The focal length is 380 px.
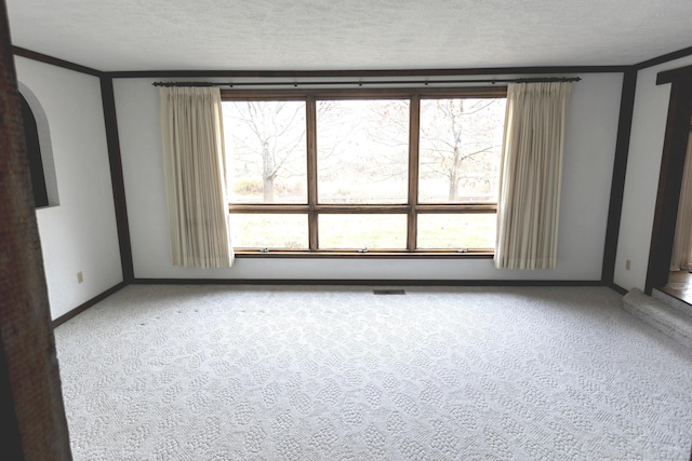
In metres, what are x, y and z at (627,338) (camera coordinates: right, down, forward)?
(2.40, 0.92, 3.26)

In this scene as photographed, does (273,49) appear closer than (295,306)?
Yes

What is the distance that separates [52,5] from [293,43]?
1577 millimetres

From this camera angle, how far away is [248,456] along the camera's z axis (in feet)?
6.73

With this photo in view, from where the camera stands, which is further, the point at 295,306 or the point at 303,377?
the point at 295,306

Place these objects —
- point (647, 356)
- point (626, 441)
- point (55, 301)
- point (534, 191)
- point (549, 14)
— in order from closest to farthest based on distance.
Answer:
point (626, 441) → point (549, 14) → point (647, 356) → point (55, 301) → point (534, 191)

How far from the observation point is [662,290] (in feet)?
12.2

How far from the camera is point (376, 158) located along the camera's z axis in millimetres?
4379

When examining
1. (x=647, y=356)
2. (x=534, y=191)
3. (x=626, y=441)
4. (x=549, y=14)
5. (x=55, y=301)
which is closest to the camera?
(x=626, y=441)

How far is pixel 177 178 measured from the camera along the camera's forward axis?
169 inches

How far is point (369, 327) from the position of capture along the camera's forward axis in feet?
11.5

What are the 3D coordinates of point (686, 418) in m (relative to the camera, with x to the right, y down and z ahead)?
(2.04, 1.13, 2.29)

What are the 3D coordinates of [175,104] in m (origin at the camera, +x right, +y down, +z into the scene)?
(-1.84, -1.37, 4.14)

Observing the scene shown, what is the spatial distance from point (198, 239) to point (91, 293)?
120 cm

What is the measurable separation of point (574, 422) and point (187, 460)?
7.25 feet

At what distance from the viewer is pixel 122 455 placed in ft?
6.75

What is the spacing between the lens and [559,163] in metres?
4.14

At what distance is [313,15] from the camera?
2502 millimetres

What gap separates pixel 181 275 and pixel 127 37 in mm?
2654

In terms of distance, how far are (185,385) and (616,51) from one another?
4.50 metres

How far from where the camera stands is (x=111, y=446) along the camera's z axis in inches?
83.4

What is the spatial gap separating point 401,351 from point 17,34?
376 cm
